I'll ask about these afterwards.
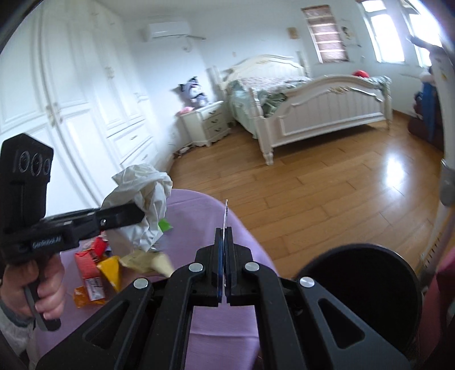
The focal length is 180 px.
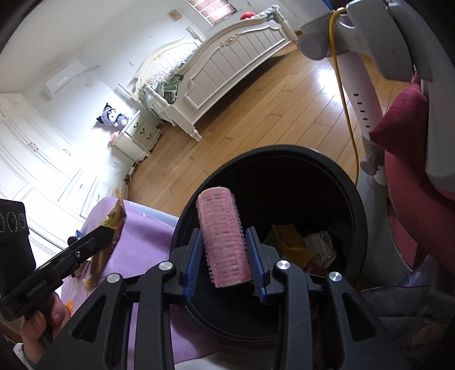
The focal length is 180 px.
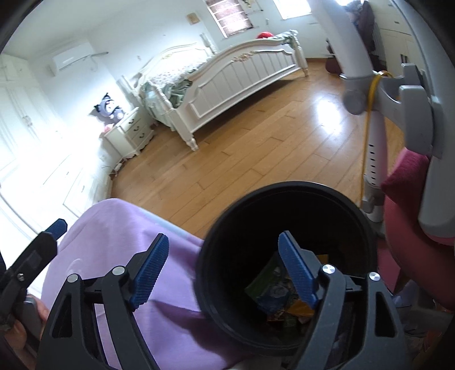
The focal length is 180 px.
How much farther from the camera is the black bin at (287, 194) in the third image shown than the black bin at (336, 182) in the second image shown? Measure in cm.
11.4

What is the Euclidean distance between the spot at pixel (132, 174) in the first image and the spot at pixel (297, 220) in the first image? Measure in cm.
94.5

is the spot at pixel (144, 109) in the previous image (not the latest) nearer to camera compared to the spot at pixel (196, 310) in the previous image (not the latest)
no

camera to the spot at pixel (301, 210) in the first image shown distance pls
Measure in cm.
97.6

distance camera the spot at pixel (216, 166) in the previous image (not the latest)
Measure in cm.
115.7

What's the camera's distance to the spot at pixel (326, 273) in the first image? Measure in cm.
27.2

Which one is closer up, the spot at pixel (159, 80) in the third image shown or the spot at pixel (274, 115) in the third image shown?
spot at pixel (274, 115) in the third image shown

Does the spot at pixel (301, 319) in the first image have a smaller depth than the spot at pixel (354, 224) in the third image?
yes

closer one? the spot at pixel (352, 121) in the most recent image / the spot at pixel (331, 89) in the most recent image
spot at pixel (352, 121) in the most recent image

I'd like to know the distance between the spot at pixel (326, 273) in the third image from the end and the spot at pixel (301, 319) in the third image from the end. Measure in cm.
29.7

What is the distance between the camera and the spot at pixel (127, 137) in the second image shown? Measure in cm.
228.9

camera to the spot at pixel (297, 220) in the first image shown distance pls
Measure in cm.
92.1

